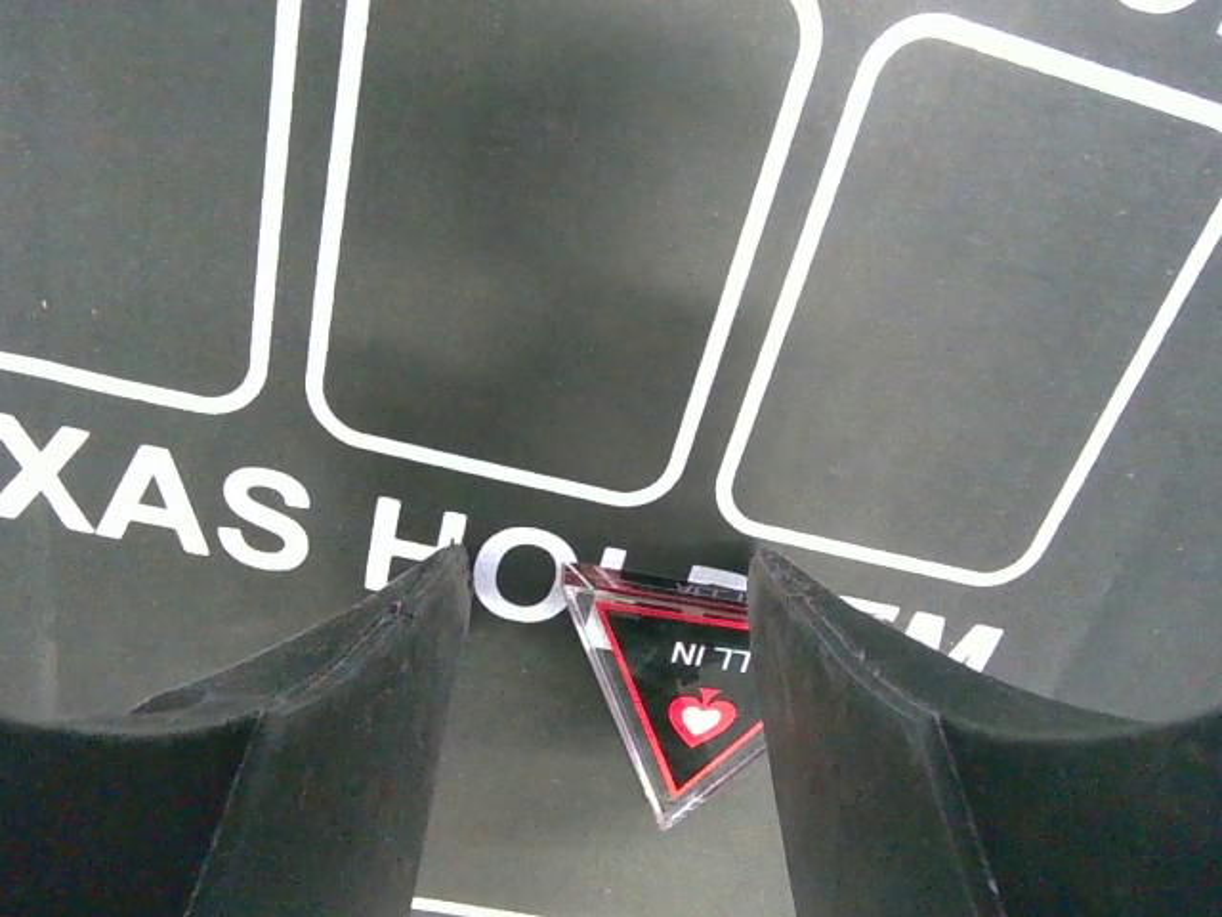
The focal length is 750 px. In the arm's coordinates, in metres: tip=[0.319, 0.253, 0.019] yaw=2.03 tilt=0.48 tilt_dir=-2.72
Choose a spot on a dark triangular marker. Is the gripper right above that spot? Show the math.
Dark triangular marker: pixel (669, 644)
Spot straight below the gripper: (604, 556)
Gap right in the image ≈ 0.014 m
Gap up in the image ≈ -0.017 m
Image right, in the arm's axes = (cos(yaw), sin(yaw)) = (cos(2.03), sin(2.03)) = (-0.443, 0.896)
Image up, in the arm's axes = (-sin(yaw), cos(yaw)) = (-0.896, -0.443)
Move = gap right * image right + gap up * image up = 0.014 * (-0.443, 0.896) + (-0.017) * (-0.896, -0.443) = (0.009, 0.020) m
Target = tip + move = (0.319, 0.253) + (0.009, 0.020) = (0.328, 0.273) m
Distance to move = sqrt(0.009^2 + 0.020^2) = 0.022 m
Lined up (within 0.02 m)? 0.022 >= 0.02, so no
